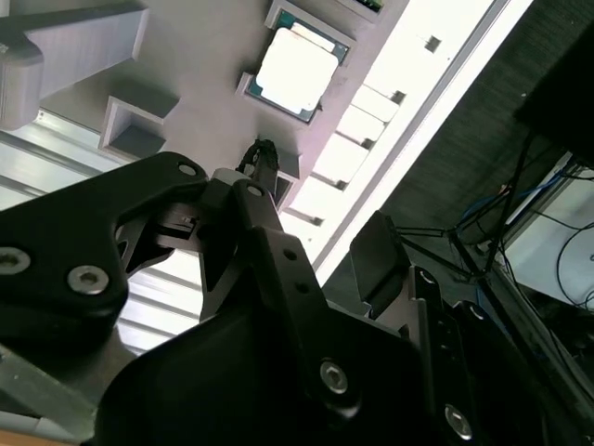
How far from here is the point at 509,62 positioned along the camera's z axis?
103.7 cm

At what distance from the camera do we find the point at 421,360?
3.27 inches

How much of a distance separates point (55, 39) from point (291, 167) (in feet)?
0.498

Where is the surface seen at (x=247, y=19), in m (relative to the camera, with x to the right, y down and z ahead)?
(-0.031, -0.127, 0.230)

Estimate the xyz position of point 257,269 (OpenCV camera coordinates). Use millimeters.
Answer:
(-9, 12, 89)

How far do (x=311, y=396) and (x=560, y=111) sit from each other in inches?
47.87

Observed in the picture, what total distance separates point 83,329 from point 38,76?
105 mm

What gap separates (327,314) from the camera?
3.16 inches

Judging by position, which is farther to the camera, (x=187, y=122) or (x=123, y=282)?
(x=187, y=122)

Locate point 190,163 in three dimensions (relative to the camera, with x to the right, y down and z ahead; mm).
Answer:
(-33, -18, 115)

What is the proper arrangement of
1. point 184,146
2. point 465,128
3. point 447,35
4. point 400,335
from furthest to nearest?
point 465,128, point 184,146, point 447,35, point 400,335

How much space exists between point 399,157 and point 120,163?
220 millimetres

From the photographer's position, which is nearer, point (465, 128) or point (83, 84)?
point (83, 84)

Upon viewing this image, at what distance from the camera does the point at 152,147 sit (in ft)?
0.841

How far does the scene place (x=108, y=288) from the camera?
67 mm

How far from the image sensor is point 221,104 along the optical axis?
25.8 cm

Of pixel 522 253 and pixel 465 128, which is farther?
pixel 522 253

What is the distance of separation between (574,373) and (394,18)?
3.440 ft

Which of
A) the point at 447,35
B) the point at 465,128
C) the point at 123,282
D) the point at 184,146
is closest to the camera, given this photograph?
the point at 123,282

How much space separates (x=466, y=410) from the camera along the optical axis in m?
0.073

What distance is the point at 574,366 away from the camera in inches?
36.21

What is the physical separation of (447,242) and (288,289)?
1374 mm

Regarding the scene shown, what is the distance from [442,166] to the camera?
1214mm
